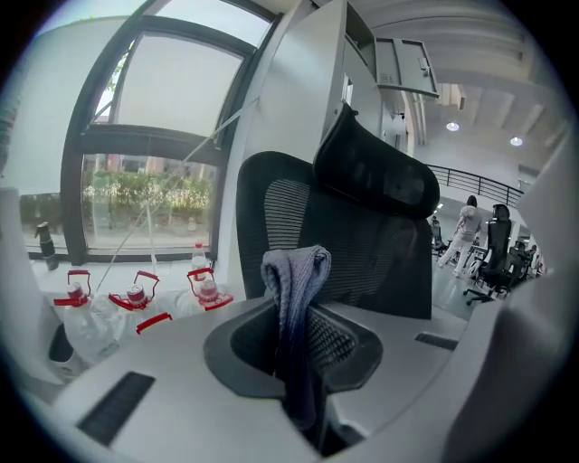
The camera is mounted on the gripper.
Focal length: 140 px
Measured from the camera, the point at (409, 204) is 0.263 meters away.
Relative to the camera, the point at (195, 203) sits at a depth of 0.771 meters.
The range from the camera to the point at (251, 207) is 0.166 meters.
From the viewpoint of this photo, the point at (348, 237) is 0.233 meters away.
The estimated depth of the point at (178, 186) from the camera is 0.675 meters.
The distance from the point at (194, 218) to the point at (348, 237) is 0.912 meters.
